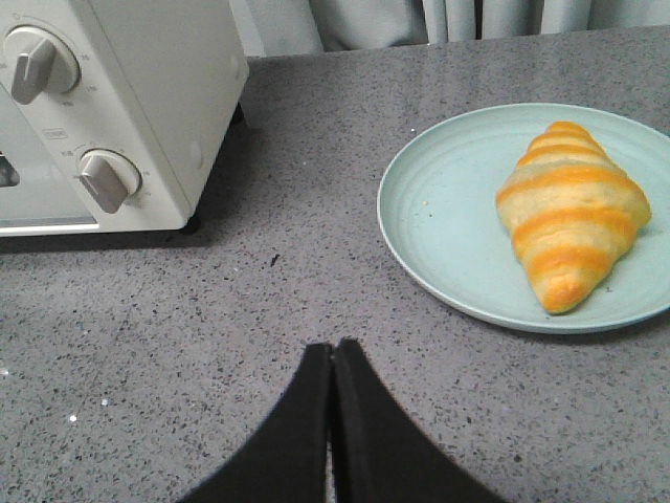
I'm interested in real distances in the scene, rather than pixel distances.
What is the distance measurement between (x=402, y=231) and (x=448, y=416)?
0.13 metres

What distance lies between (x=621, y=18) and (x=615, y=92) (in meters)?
0.15

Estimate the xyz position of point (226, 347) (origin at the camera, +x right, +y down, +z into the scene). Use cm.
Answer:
(-6.8, 6.5, 31.1)

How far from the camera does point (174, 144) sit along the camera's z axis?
0.33 metres

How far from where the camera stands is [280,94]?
1.669 ft

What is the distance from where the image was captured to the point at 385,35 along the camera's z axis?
1.871 ft

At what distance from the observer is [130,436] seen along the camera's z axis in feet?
0.92

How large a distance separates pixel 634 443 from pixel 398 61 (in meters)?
0.40

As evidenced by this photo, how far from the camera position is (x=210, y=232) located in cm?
38.4

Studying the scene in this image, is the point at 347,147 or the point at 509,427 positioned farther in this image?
the point at 347,147

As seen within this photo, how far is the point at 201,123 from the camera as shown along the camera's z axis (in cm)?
37.0

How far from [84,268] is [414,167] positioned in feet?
0.83

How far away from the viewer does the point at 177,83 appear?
1.104ft

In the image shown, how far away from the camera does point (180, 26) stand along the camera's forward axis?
1.126 feet

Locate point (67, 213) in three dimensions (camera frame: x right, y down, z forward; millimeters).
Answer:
(-188, -19, 358)

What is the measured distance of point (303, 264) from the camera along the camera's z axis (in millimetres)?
348

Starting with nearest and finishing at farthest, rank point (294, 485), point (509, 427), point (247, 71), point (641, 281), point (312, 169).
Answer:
1. point (294, 485)
2. point (509, 427)
3. point (641, 281)
4. point (312, 169)
5. point (247, 71)

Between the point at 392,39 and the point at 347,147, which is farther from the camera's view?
the point at 392,39

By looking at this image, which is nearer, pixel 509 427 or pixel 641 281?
pixel 509 427

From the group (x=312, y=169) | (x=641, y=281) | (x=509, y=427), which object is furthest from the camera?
(x=312, y=169)

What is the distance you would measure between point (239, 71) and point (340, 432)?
412 millimetres

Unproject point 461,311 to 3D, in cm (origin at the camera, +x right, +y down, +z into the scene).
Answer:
(7.2, 4.2, 30.1)

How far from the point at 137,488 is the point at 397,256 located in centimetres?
18.3
